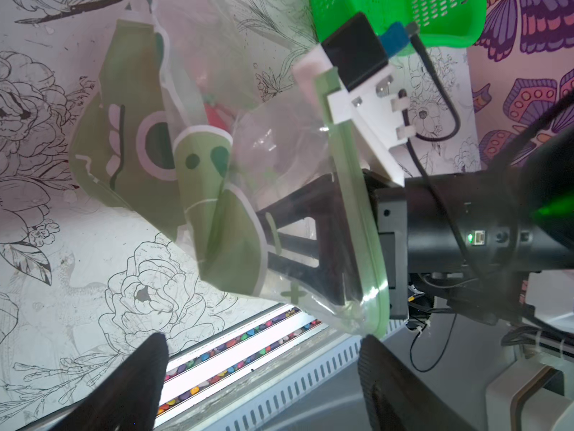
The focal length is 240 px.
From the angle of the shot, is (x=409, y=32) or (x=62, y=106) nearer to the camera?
(x=409, y=32)

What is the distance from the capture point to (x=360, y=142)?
5.51 inches

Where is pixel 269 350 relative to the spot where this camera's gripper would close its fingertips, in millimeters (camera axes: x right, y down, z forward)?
(-15, 115, 222)

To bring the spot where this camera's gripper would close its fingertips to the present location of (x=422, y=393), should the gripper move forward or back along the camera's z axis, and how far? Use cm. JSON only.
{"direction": "back", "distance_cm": 2.7}

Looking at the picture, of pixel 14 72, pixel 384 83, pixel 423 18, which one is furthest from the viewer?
pixel 423 18

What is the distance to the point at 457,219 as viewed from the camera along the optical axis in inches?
5.56

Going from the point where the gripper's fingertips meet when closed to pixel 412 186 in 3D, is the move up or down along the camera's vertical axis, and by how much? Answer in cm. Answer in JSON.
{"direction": "up", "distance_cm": 6.5}

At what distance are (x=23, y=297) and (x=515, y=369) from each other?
0.885 m

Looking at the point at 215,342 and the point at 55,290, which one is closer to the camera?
the point at 55,290

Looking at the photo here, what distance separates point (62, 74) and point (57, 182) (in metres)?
0.096

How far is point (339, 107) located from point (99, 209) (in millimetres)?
237

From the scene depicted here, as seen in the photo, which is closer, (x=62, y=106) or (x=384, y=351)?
(x=384, y=351)

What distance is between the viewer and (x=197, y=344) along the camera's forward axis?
10.71 inches

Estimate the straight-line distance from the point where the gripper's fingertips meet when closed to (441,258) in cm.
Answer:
10.7

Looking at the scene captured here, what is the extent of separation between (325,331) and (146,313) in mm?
243

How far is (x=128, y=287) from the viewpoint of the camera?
9.29 inches

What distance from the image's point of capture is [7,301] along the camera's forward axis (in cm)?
19.0

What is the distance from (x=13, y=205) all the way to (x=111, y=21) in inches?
7.48

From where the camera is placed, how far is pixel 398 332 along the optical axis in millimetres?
435

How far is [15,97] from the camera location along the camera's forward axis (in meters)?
0.189

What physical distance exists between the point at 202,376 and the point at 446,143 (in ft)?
1.830

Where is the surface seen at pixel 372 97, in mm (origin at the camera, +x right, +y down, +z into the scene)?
(47, -62, 139)

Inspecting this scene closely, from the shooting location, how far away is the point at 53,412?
0.683ft

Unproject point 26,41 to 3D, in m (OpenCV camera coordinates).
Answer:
(-0.234, -0.146, 0.192)

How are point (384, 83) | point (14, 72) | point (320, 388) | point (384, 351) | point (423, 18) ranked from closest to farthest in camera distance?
point (384, 351)
point (384, 83)
point (14, 72)
point (320, 388)
point (423, 18)

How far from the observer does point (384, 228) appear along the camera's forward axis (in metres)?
0.120

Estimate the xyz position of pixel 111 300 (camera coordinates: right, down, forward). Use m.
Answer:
(-0.177, 0.080, 0.229)
